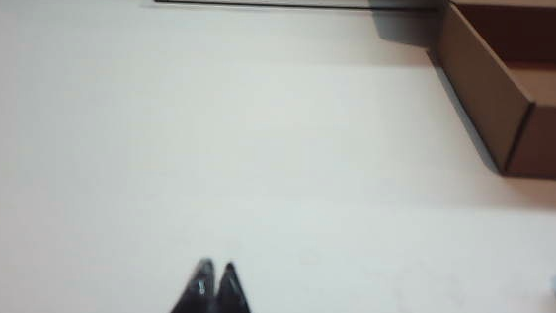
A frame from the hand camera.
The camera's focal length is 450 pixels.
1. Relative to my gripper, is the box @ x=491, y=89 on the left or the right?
Right!
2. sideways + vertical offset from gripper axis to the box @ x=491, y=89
Right: 18.3 cm, then down: 8.1 cm.
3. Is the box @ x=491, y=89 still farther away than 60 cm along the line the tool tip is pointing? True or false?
False.
